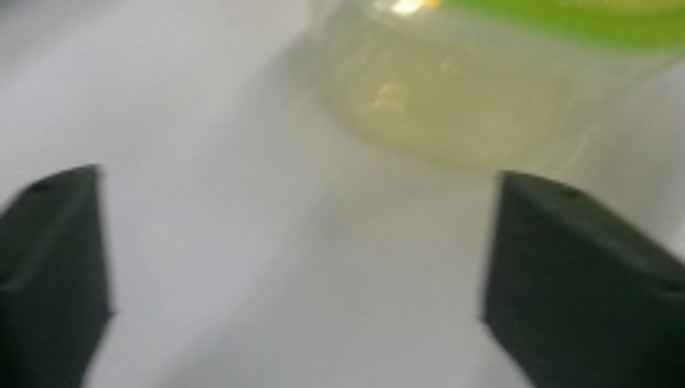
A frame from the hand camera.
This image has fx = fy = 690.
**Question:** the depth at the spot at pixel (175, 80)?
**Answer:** 18.0 centimetres

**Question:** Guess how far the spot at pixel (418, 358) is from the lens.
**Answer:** 14.9 centimetres

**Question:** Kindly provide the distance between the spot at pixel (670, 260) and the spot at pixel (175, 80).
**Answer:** 13.1 centimetres

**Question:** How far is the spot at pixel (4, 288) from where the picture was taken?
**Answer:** 6.9 centimetres

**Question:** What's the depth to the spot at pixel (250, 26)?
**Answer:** 19.5 centimetres

